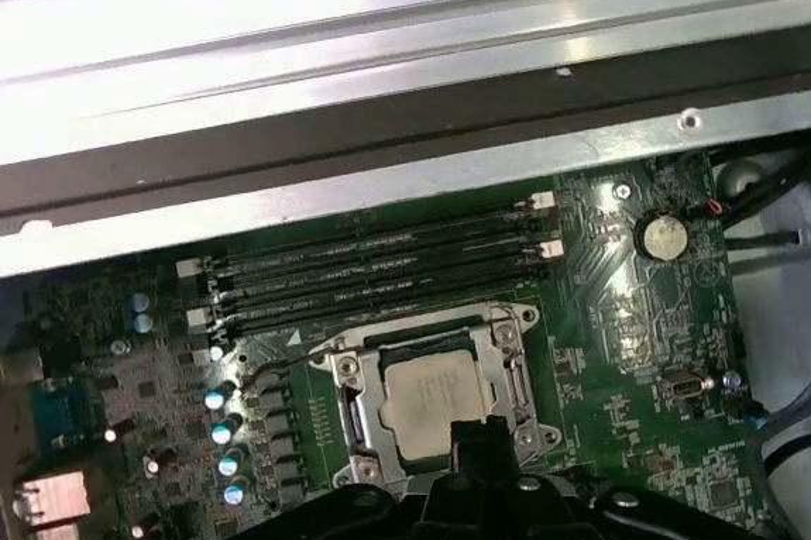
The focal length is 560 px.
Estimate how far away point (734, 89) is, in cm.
10.0
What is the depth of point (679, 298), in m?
0.254
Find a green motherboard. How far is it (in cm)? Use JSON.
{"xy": [602, 261], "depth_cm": 25.2}
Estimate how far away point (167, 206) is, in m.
0.094
